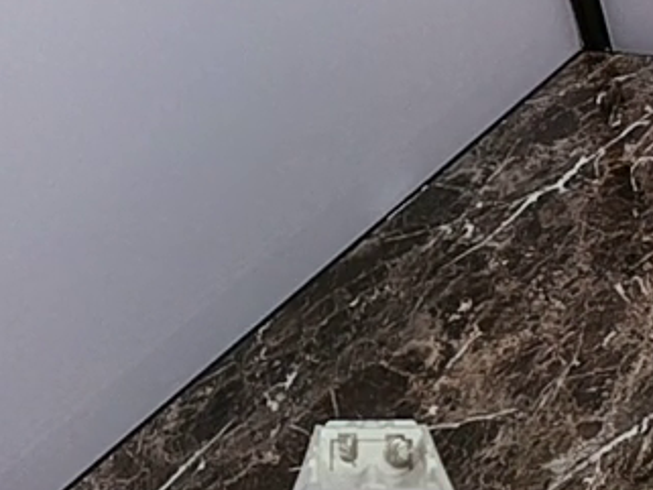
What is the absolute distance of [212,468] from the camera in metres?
0.532

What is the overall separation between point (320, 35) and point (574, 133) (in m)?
0.288

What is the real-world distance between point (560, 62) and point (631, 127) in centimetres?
26.2

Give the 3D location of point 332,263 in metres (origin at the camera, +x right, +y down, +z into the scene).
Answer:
(0.006, 0.019, 0.740)

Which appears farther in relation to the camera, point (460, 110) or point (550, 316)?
point (460, 110)

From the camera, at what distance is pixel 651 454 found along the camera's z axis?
38.0cm

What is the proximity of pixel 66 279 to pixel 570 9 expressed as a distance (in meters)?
0.734

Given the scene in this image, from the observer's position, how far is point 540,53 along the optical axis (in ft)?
2.837

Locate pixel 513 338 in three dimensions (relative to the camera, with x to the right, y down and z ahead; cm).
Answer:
(14.1, 7.1, 51.3)

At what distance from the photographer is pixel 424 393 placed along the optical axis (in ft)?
1.664

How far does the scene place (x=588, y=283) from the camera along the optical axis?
1.711ft

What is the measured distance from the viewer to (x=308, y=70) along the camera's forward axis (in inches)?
26.57

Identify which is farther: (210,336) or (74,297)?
(210,336)

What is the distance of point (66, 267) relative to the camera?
58.0cm

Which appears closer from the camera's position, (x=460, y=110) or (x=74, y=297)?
(x=74, y=297)

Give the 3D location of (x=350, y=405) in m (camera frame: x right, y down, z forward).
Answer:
(0.018, 0.124, 0.529)

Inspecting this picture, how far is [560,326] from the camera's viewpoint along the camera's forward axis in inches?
19.73

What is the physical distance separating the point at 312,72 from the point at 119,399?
0.369 metres

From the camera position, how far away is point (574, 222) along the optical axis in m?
0.592

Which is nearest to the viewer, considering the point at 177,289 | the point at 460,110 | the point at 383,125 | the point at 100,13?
the point at 100,13

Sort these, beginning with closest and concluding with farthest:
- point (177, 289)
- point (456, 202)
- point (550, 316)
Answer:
point (550, 316) < point (177, 289) < point (456, 202)

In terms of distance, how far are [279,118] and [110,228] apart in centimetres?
19.5

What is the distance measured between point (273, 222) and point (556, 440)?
36.8 centimetres
